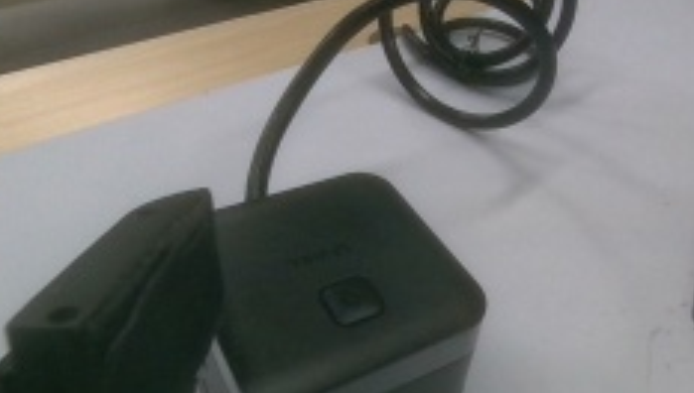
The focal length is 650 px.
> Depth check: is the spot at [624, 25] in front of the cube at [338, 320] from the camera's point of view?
no
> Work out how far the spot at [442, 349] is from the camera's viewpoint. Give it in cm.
14.3 centimetres
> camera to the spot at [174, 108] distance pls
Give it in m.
0.300 metres
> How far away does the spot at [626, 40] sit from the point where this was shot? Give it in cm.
39.2 centimetres
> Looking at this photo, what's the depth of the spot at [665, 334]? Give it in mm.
215 millimetres
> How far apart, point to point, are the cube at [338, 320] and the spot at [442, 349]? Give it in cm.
2.4 centimetres
